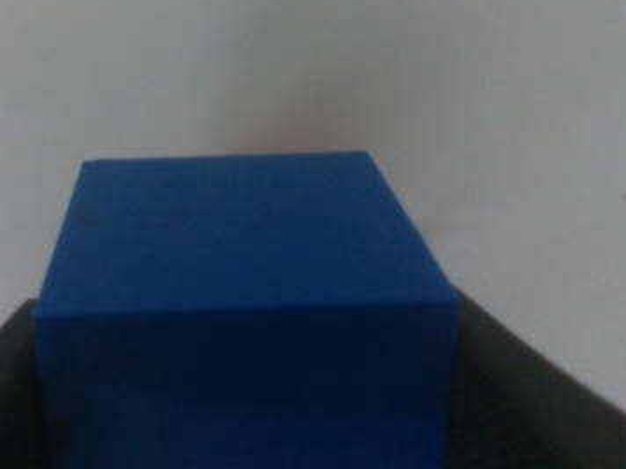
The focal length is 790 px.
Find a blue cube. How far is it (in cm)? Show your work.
Position in the image: (247, 310)
Edge pixels: (35, 313), (456, 309)
Span in the image = sqrt((456 - 35)^2 + (313 - 309)^2) = 421 px
Real span ≈ 5.6 cm
Distance = focal length * real span / span in the image = 790 * 5.6 / 421 = 10.5 cm
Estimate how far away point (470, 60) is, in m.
0.289
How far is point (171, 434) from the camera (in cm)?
10.6
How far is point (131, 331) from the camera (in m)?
0.106
